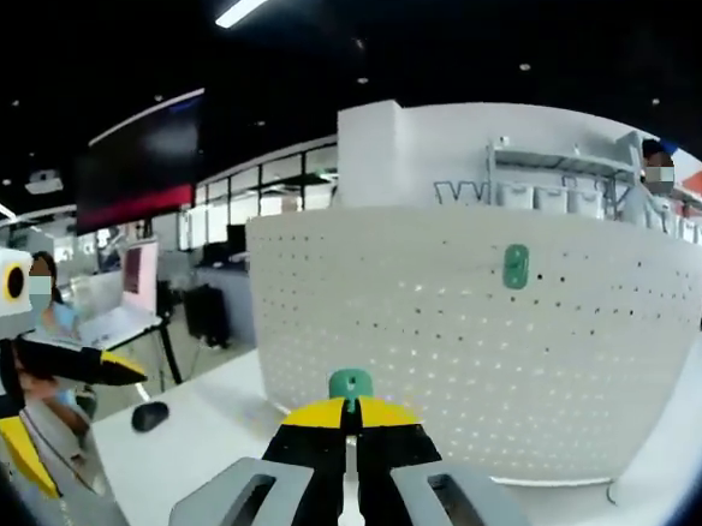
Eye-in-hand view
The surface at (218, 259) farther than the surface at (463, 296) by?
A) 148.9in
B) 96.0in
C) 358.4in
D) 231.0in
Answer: B
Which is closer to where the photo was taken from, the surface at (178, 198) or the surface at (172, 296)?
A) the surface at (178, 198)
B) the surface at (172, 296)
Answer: A
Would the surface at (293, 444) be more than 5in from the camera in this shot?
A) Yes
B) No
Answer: B
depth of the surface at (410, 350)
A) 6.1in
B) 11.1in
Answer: B
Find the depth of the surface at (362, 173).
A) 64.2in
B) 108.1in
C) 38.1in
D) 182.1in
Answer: B
